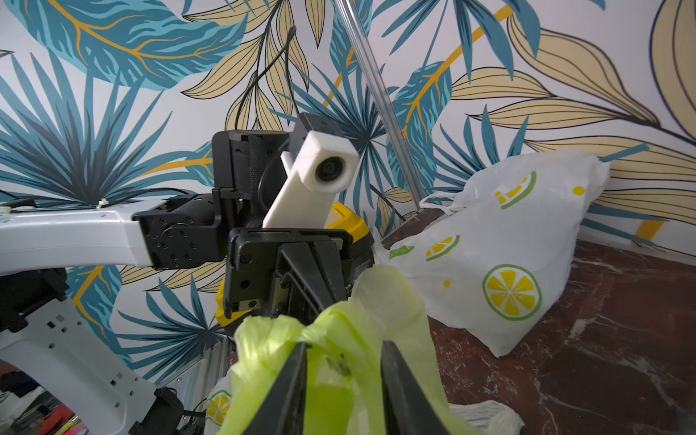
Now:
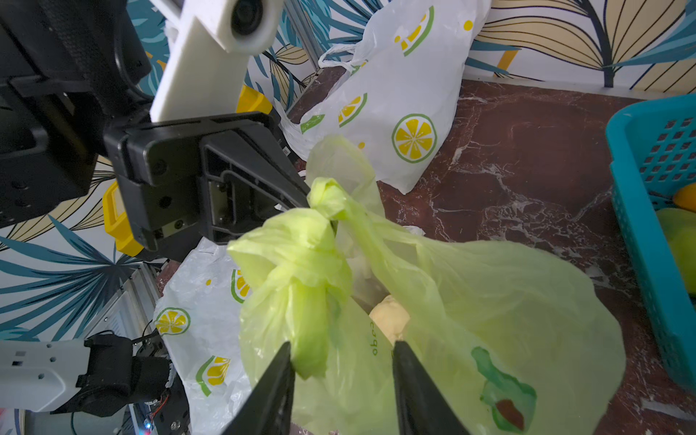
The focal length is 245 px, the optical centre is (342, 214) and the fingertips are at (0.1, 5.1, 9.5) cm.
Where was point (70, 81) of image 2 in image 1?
[245, 193]
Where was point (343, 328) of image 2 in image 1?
out of view
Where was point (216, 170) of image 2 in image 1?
[284, 270]
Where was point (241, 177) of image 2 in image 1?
[296, 280]
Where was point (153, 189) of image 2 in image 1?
[238, 273]
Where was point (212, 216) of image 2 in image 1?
[272, 305]
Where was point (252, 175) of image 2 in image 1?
[302, 281]
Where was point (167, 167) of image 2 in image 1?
[251, 260]
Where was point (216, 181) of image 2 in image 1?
[280, 279]
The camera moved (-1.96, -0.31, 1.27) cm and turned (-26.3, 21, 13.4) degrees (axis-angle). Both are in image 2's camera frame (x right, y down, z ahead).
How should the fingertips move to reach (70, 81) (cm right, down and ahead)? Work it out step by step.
Match in image 1: (245, 193)
Lens distortion: small, but non-square pixels can throw off triangulation
Depth ~ 14.2 cm
Right of the camera ~ -15.8 cm
Down from the camera ~ -7.2 cm
From the fingertips = (right, down, depth) - fingertips = (-15.8, -7.2, 14.2) - (0.1, 5.1, 9.5) = (-15.9, -12.3, 4.7) cm
Between the fingers? no
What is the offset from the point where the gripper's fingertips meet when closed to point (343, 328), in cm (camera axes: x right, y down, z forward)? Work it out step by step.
Match in image 1: out of view, so can't triangulate
Depth ~ 10.9 cm
Right of the camera ~ 0.1 cm
Down from the camera ~ 4.8 cm
From the fingertips = (right, down, depth) - fingertips = (0.1, 4.8, 10.9) - (0.1, 5.1, 9.5) = (0.0, -0.3, 1.4) cm
Between the fingers? maybe
